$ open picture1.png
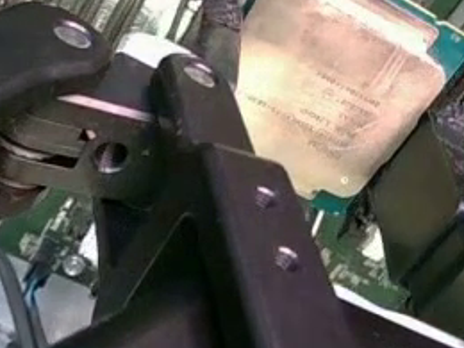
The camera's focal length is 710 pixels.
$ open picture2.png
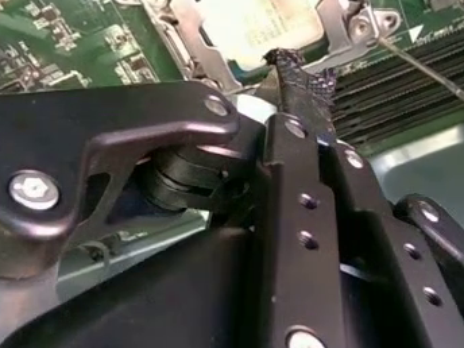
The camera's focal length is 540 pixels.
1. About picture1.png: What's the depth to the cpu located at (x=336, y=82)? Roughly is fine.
14 centimeters.
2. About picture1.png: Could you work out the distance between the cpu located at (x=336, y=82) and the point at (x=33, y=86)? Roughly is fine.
Just about 7 centimeters.
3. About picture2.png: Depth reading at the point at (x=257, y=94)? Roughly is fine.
About 15 centimeters from the camera.
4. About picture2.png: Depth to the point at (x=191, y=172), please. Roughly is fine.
11 centimeters from the camera.
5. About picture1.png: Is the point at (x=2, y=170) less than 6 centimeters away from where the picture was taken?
no
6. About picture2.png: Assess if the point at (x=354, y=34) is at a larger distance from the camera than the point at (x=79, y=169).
yes
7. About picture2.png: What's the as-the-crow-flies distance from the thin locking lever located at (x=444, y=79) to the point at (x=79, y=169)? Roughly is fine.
They're about 19 centimeters apart.
